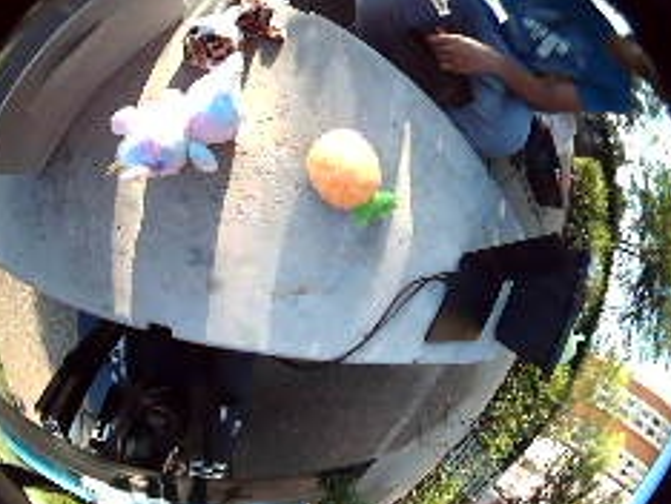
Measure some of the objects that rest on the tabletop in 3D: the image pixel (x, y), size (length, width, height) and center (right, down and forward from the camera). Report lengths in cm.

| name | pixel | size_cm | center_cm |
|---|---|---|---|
| orange pineapple plush toy | [342, 167] | [13.3, 8.4, 8.7] | [1.3, -9.2, 28.8] |

